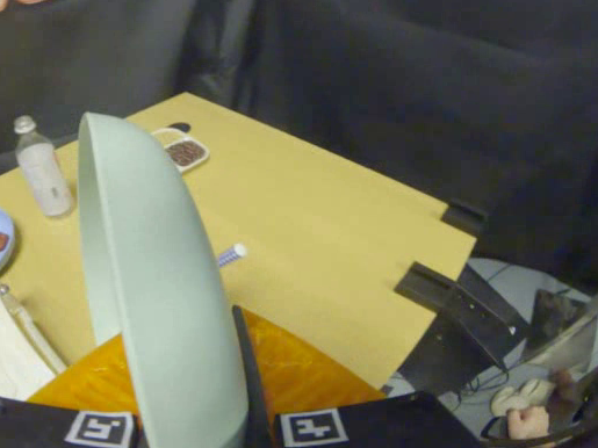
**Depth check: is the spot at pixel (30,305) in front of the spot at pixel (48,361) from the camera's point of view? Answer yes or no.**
no

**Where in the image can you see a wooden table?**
(339,221)

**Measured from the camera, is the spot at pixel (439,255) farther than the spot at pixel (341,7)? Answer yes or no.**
no

